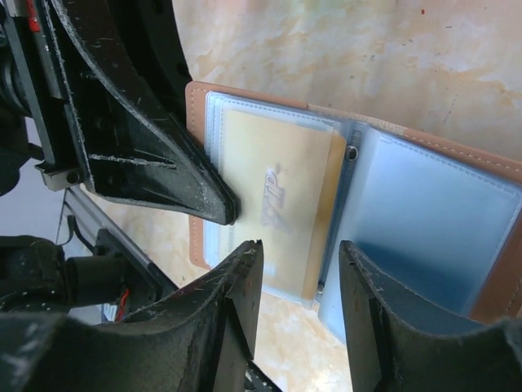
tool tip to the light blue card near column 430, row 221:
0.055 m
the tan-gold card near column 281, row 192 separation from fingertips:
0.026 m
